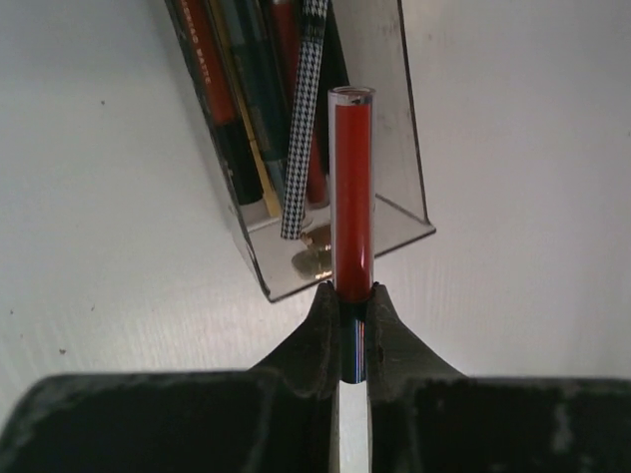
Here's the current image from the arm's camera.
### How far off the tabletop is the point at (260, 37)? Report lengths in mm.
25 millimetres

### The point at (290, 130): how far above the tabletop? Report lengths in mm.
26 millimetres

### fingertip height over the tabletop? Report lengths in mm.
93 millimetres

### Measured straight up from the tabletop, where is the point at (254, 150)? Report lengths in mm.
18 millimetres

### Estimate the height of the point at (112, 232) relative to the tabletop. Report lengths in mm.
0 millimetres

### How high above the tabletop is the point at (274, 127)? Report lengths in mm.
26 millimetres

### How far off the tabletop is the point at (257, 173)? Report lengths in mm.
18 millimetres

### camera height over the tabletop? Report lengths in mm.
211 millimetres

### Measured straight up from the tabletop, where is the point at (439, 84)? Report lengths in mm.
0 millimetres

